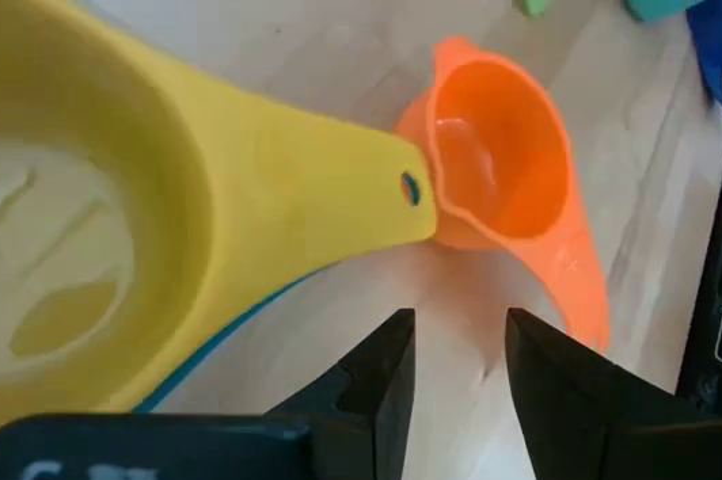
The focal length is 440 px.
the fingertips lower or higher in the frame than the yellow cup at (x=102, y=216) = Lower.
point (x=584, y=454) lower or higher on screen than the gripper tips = Lower.
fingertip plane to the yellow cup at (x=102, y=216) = 1 centimetre.
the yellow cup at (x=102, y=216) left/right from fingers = 9 centimetres to the left.
